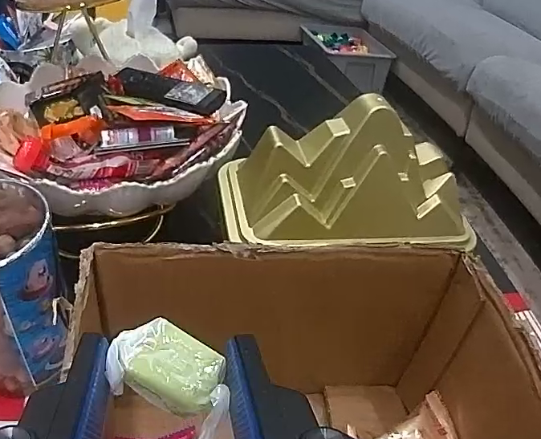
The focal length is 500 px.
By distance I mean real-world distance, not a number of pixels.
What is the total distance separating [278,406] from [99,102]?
45.5cm

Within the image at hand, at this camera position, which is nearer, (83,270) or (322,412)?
(83,270)

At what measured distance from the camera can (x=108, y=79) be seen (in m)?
0.507

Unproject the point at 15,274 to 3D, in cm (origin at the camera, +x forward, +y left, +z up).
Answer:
(26.3, 15.0, -3.3)

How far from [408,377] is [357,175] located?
0.519 ft

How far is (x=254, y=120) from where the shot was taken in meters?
0.713

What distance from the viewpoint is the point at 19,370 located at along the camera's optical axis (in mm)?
308

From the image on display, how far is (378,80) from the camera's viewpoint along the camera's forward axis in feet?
5.533

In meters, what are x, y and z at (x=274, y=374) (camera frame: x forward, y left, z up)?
(0.341, -0.006, -0.110)

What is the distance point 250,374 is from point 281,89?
29.88 inches

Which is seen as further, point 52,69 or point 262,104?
point 262,104

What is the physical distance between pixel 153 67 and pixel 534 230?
118.1cm

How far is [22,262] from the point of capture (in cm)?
26.5

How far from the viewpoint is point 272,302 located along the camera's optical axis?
11.62 inches

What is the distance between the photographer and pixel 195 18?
5.634 feet

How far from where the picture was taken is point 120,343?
115 millimetres
